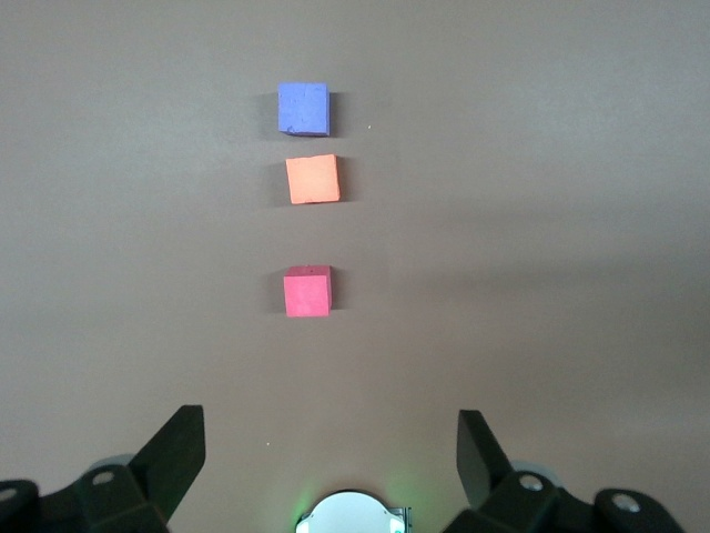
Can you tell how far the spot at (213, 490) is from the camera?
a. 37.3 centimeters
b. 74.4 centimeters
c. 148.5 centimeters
b.
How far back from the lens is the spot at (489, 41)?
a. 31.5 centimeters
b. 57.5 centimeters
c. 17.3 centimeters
b.
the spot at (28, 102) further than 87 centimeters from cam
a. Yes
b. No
b.
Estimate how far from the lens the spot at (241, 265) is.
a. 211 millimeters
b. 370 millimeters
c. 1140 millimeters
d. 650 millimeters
d.
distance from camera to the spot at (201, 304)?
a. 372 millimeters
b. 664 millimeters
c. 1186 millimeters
b.
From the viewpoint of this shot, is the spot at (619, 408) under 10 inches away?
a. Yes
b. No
b.
